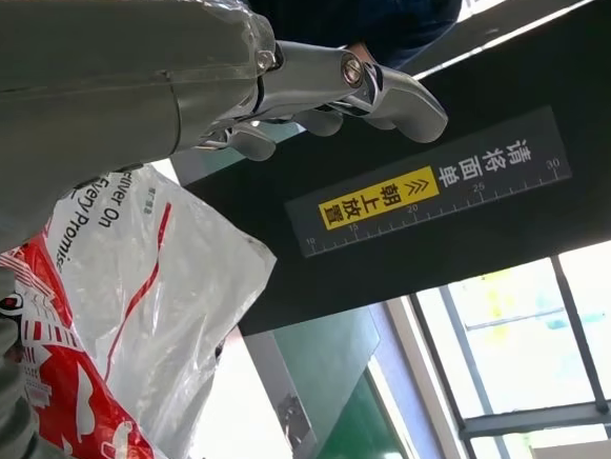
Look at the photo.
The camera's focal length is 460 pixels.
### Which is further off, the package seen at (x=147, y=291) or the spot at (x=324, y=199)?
the spot at (x=324, y=199)

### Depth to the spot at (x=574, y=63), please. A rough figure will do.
Roughly 24 cm.

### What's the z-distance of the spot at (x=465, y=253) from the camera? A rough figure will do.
Roughly 29 cm from the viewpoint.

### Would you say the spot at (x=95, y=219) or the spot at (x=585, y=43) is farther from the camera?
My answer is the spot at (x=585, y=43).

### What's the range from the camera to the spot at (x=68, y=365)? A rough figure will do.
Depth: 14 cm.

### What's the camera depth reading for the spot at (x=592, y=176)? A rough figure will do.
About 25 cm.

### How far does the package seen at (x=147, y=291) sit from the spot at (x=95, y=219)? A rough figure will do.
roughly 4 cm

